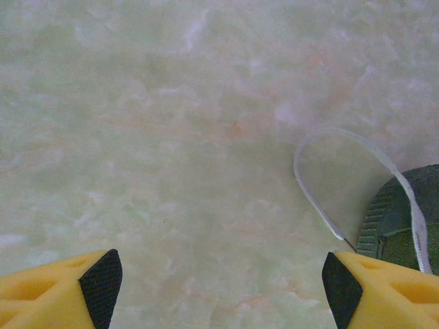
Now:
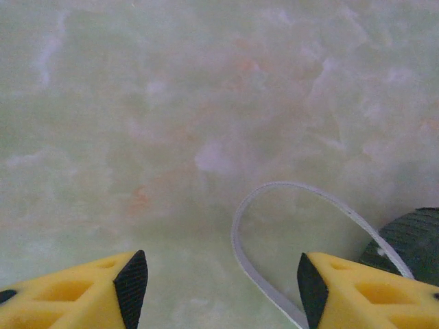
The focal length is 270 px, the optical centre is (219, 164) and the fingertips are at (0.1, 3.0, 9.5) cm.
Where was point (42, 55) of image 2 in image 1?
[190, 32]
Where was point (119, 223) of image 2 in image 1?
[221, 141]
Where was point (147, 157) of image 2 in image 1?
[245, 105]
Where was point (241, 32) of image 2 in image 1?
[314, 40]
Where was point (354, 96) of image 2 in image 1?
[384, 92]
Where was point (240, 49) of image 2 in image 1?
[312, 49]
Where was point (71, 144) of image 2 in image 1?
[199, 87]
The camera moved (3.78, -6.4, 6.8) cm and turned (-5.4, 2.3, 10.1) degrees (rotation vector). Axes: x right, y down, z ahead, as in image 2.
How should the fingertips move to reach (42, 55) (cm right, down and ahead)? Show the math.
Match in image 1: (190, 32)
Lens distortion: small
Corrected for the turn = (190, 32) rotated by (5.4, -2.3, -10.1) degrees = (151, 7)
Shift in x = 151 − 42 = 109 px
Pixels from centre = 151 − 219 = -68 px
Depth = (focal length × move right − pixels from centre × move ahead) ÷ shift = (270 × 3.78 − (-68) × 6.8) ÷ 109 = (1020.6 − (-462.4)) ÷ 109 = 1483 ÷ 109 = 13.6 cm
Right of the camera = (x − centre x) × depth ÷ focal length = (42 − 219) × 13.6 ÷ 270 = -8.9 cm
Down from the camera = (y − centre y) × depth ÷ focal length = (55 − 164) × 13.6 ÷ 270 = -5.5 cm
Offset = (right, down, depth) − fingertips = (-8.9, -5.5, 13.6) − (0.1, 3.0, 9.5) = (-9.0, -8.5, 4.1) cm
Between the fingers? no
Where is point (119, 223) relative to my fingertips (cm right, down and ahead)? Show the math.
Match in image 1: (221, 141)
Lens distortion: small
Corrected for the turn = (221, 141) rotated by (5.4, -2.3, -10.1) degrees = (204, 116)
Shift in y = 116 − 223 = -107 px
Pixels from centre = 116 − 164 = -48 px
Depth = (focal length × move down − pixels from centre × move ahead) ÷ shift = (270 × (-6.4) − (-48) × 6.8) ÷ (-107) = (-1728 − (-326.4)) ÷ (-107) = -1401.6 ÷ (-107) = 13.1 cm
Right of the camera = (x − centre x) × depth ÷ focal length = (119 − 219) × 13.1 ÷ 270 = -4.9 cm
Down from the camera = (y − centre y) × depth ÷ focal length = (223 − 164) × 13.1 ÷ 270 = 2.9 cm
Offset = (right, down, depth) − fingertips = (-4.9, 2.9, 13.1) − (0.1, 3.0, 9.5) = (-5.0, -0.1, 3.6) cm
Between the fingers? no
